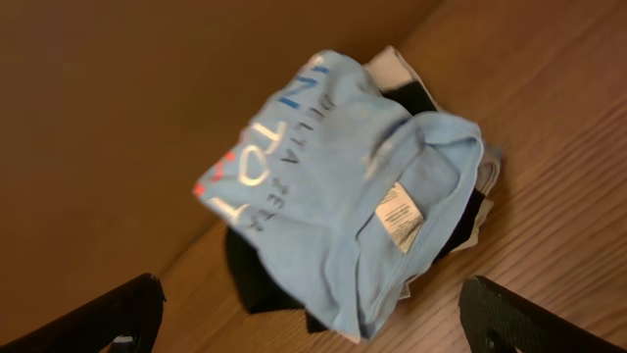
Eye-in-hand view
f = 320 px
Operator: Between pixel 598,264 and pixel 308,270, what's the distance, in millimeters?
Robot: 273
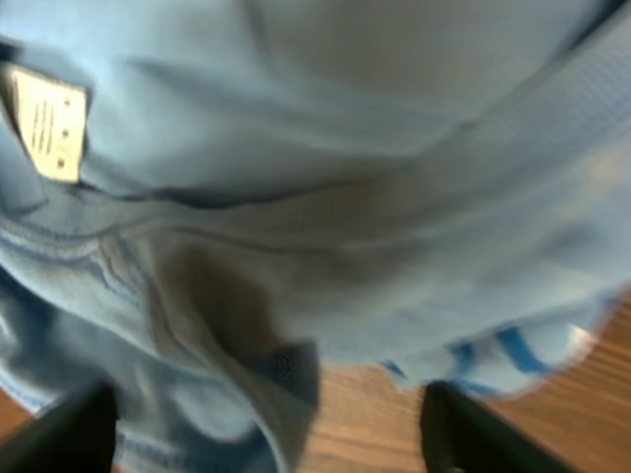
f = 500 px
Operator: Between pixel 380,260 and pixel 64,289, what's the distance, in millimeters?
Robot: 88
